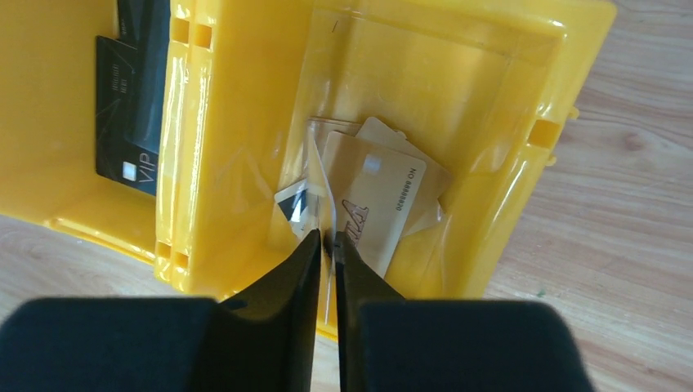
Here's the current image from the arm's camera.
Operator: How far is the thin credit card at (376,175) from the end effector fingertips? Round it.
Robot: 5 cm.
